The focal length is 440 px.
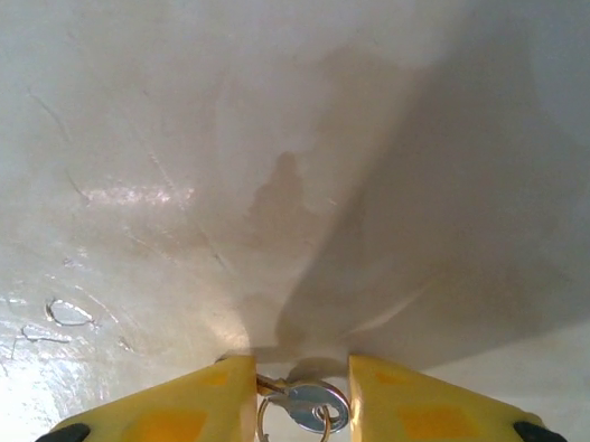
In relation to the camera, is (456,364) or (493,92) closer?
(493,92)

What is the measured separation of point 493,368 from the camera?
0.087 meters

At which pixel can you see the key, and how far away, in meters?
(305, 401), 0.094 meters

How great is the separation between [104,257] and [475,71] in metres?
0.071

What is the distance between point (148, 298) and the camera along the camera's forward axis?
0.288 feet

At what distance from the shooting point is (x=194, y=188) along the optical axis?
74 millimetres

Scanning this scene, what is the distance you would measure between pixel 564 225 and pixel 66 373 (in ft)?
0.352

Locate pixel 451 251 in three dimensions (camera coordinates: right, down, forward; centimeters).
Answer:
(2.7, 0.5, 7.5)

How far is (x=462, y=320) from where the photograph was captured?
0.270 ft

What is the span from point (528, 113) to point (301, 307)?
0.051m

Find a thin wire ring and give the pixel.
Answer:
(290, 439)

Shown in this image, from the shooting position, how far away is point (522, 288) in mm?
77

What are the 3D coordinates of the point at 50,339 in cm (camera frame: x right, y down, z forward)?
(-5.4, 2.6, 9.7)

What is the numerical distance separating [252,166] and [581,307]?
6.3 centimetres

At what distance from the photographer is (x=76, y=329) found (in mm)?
95

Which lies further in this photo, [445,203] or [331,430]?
[331,430]

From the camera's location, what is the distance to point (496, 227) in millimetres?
72

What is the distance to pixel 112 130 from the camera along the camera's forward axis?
2.79 inches
